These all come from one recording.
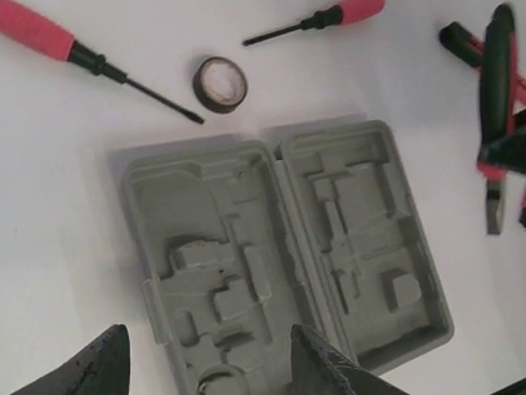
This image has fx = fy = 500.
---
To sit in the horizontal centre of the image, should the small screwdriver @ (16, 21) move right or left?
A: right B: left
A
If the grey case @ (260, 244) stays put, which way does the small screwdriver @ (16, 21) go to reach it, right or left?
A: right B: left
A
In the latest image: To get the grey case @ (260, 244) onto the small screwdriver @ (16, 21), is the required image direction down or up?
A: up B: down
A
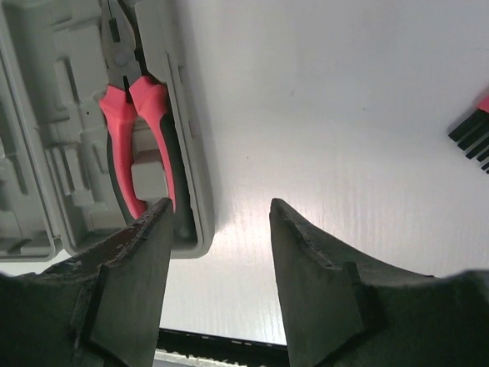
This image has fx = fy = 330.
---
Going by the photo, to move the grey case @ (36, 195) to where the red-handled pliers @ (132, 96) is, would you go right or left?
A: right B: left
A
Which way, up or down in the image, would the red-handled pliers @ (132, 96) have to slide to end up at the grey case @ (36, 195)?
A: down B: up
A
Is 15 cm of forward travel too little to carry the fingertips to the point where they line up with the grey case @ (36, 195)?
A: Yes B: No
B
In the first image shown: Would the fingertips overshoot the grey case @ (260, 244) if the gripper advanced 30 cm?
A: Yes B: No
A
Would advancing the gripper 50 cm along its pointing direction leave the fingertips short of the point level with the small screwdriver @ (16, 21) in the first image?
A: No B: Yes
A
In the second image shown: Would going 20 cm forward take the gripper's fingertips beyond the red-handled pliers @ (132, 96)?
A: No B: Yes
B
